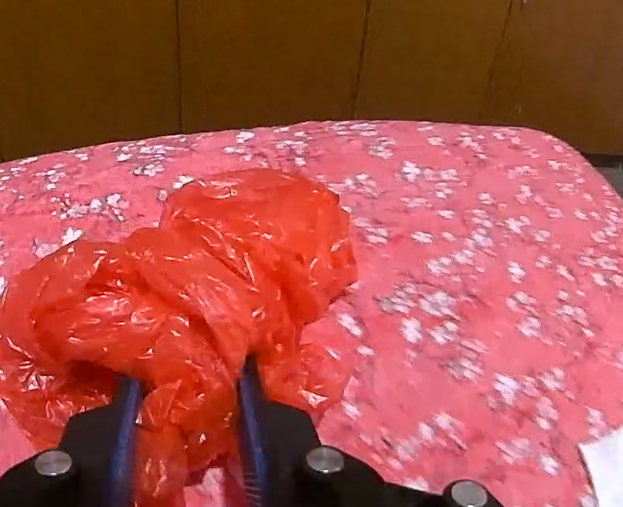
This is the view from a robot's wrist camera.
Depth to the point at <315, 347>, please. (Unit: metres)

The camera is separated from the point at <315, 347> by 0.173 metres.

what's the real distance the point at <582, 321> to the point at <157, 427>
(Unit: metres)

The distance of the point at <582, 321> from the point at <157, 427> is about 0.207 metres.

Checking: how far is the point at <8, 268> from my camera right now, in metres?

The point at <8, 268> sits 0.173 metres from the camera.

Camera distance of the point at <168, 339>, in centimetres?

From the viewpoint of this photo, the point at <168, 339> is 9.8 centimetres away.

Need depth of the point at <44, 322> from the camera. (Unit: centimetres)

From the viewpoint of this photo, the point at <44, 322> is 9.3 centimetres away.

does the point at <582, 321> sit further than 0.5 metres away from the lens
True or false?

False.

